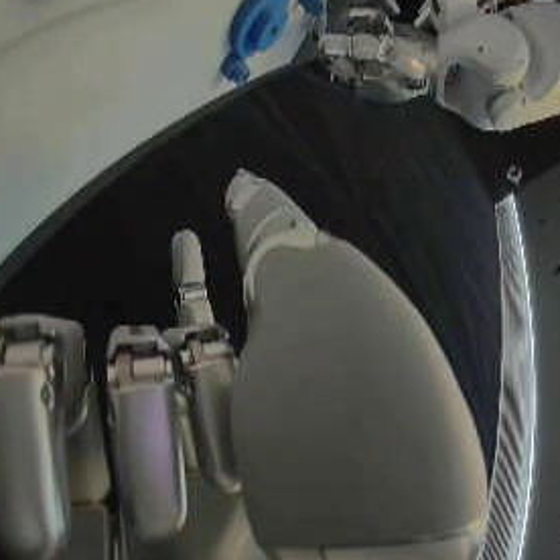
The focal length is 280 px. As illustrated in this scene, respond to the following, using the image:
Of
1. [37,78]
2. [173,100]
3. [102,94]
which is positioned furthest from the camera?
[173,100]

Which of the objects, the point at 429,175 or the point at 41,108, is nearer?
the point at 41,108

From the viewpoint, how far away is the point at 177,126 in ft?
0.764

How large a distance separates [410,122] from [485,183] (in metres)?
1.236

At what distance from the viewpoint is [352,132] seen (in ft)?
3.566

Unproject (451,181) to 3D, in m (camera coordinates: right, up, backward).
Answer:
(1.129, 0.526, -1.583)

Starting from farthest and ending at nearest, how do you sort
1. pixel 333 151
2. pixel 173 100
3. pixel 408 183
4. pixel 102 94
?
1. pixel 408 183
2. pixel 333 151
3. pixel 173 100
4. pixel 102 94

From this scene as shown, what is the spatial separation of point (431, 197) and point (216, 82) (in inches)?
55.63

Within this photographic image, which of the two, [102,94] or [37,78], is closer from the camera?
[37,78]

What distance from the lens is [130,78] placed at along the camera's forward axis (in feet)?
0.443

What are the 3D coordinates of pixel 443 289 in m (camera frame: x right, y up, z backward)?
(0.762, -0.025, -1.159)

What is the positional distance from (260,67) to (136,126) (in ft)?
0.564

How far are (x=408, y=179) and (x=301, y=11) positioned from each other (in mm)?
1179

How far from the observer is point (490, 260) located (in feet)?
5.331

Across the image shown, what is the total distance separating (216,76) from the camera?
0.723ft

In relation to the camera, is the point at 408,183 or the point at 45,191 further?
the point at 408,183

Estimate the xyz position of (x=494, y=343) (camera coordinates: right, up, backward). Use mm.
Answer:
(1308, -288, -1369)

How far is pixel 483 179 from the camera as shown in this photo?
6.842ft

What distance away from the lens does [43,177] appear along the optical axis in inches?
4.68

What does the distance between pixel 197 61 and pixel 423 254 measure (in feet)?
3.849

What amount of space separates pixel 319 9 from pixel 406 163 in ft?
4.098

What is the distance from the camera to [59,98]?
9.7 centimetres

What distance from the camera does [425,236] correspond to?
3.878ft
